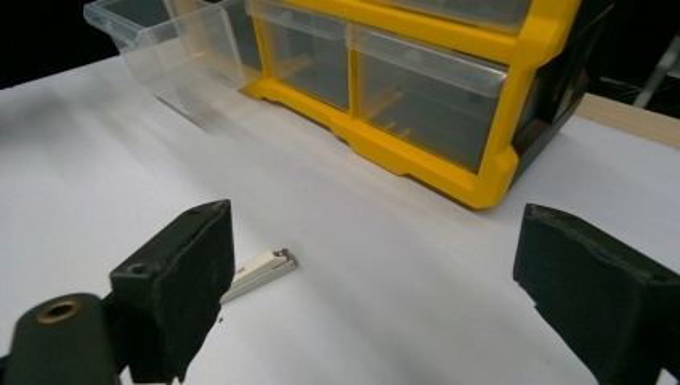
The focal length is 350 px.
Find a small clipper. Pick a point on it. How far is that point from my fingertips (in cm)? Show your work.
Where the fingertips would meet: at (367, 212), depth ≈ 11.2 cm
Small clipper: at (260, 273), depth ≈ 21.9 cm
Ahead = object depth - fingertip depth = 21.9 - 11.2 = 10.7 cm
Right of the fingertips ≈ -5.8 cm
Down from the fingertips ≈ 4.4 cm
Straight-line distance = √(ahead² + right² + down²) = √(10.7² + (-5.8)² + 4.4²) = 12.9 cm
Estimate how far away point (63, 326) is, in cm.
5.6
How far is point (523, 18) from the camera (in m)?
0.171
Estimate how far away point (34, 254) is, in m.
0.249
